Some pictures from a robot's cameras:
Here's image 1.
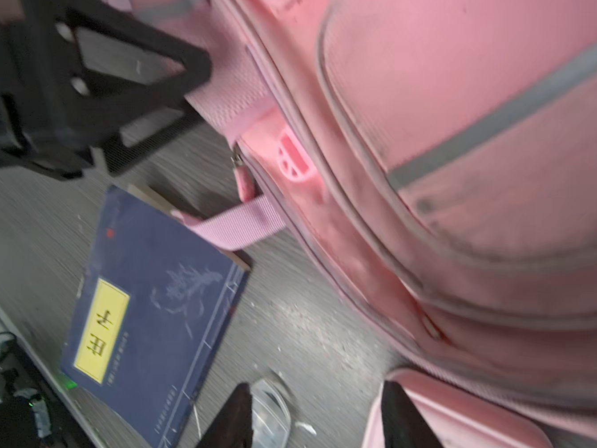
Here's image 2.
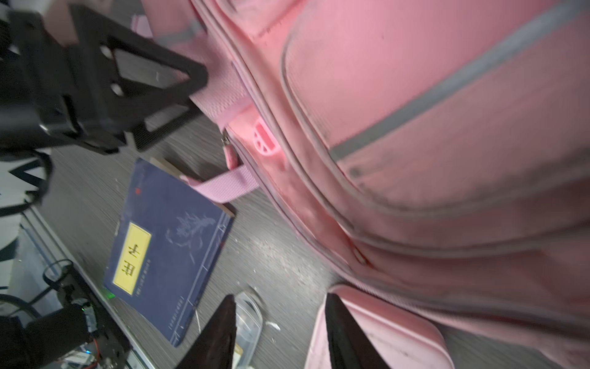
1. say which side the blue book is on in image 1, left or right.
left
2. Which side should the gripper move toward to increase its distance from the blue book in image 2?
right
